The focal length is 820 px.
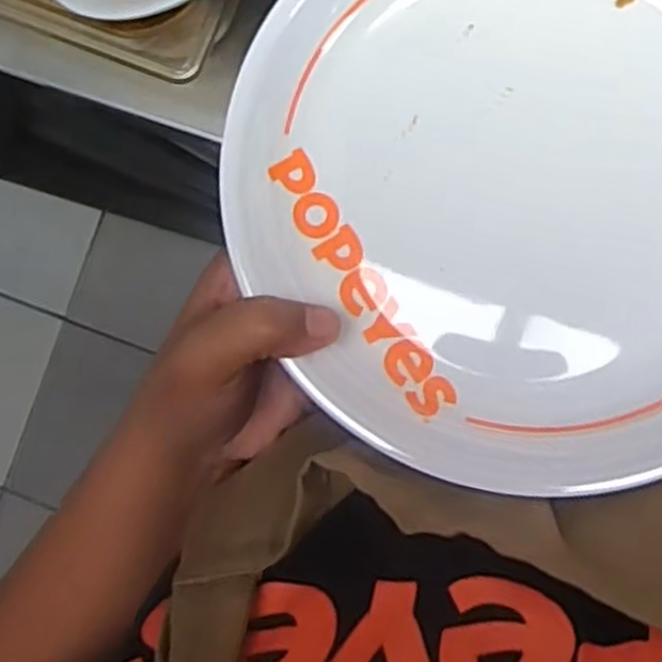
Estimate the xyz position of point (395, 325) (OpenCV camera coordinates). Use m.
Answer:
(0.025, -0.003, 0.309)

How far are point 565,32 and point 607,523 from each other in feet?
0.60

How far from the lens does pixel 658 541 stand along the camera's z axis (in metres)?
0.26

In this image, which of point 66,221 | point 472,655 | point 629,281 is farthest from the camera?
point 66,221

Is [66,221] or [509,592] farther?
[66,221]

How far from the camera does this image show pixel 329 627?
25.6 centimetres

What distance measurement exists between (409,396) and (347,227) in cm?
6.9

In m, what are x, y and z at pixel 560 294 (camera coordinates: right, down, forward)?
(0.088, -0.014, 0.310)

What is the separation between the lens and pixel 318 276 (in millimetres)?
315

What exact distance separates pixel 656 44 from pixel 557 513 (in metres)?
0.18

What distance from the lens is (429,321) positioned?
1.022 feet

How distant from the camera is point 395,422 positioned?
29.5cm

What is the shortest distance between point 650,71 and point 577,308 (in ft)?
0.32

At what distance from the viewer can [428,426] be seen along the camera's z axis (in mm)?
296

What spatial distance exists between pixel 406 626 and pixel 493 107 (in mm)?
189

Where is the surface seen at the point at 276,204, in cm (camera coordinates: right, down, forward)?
(-2.1, -4.9, 31.1)

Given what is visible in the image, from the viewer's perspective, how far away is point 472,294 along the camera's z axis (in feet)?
1.03

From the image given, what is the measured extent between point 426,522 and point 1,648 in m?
0.19

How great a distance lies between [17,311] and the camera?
1.41 meters

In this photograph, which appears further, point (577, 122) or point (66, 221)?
point (66, 221)

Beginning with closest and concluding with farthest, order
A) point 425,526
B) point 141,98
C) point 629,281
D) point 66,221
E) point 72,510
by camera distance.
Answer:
1. point 425,526
2. point 629,281
3. point 72,510
4. point 141,98
5. point 66,221

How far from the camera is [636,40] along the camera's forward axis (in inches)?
11.87

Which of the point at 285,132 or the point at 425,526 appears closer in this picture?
the point at 425,526
